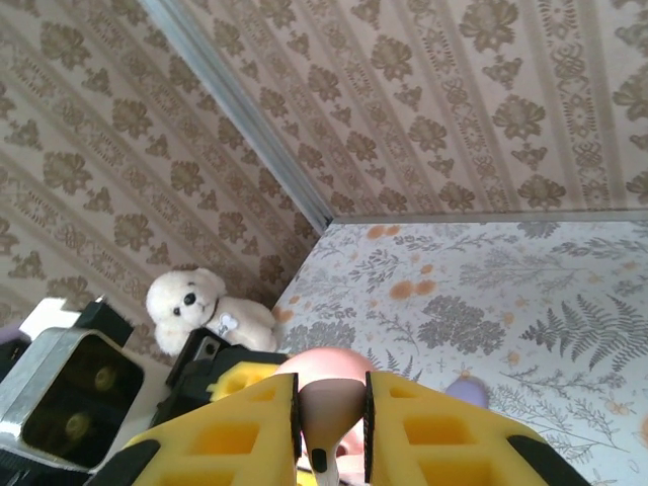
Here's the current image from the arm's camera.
Taking pixel column 236, row 358 as the reference, how far behind it is pixel column 597, row 41 in depth? (Unit: centimetres) Format: JSON Answer: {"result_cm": 23.8}
depth from camera for pixel column 88, row 193
(Unit: centimetres) Format: JSON Answer: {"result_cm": 63.7}
Range to pixel column 542, row 307? (Unit: centimetres) Format: JSON Answer: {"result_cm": 49.9}
Which is the more distant of pixel column 268, row 154 and pixel column 371, row 56? Format: JSON Answer: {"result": "pixel column 268, row 154"}
How far is pixel column 25, row 378 from where the picture was taken? (Unit: centimetres) Format: JSON Answer: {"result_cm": 14.8}
